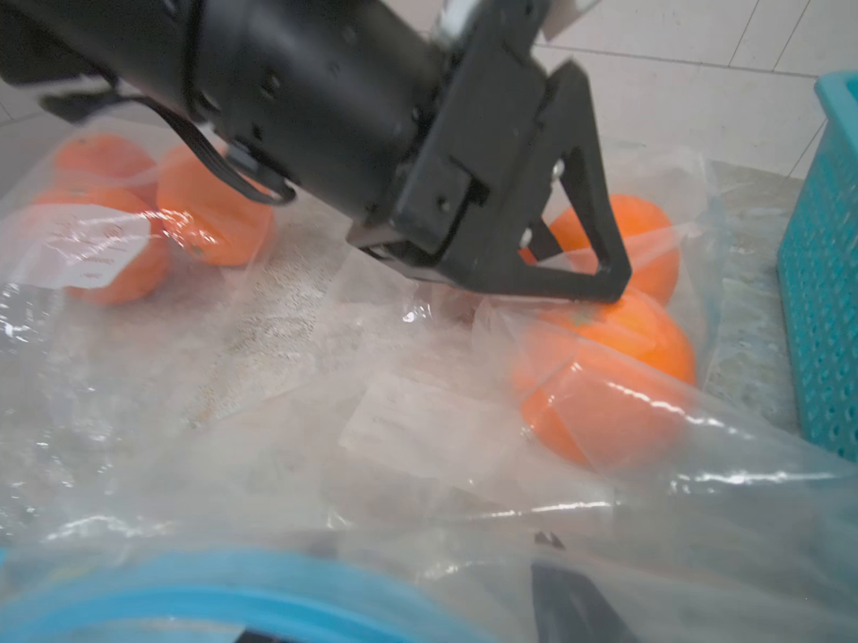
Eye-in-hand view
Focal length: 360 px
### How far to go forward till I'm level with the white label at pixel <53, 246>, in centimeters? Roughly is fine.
Approx. 15 centimeters.

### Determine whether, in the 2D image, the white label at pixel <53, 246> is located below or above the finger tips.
In the 2D image, the white label at pixel <53, 246> is above the finger tips.

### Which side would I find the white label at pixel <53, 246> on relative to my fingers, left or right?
Left, that's it.

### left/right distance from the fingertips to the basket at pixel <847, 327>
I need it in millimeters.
From here, 190 millimeters to the right.

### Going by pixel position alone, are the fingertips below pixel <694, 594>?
No.

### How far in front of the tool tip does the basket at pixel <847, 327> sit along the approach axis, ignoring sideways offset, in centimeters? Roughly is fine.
Around 9 centimeters forward.

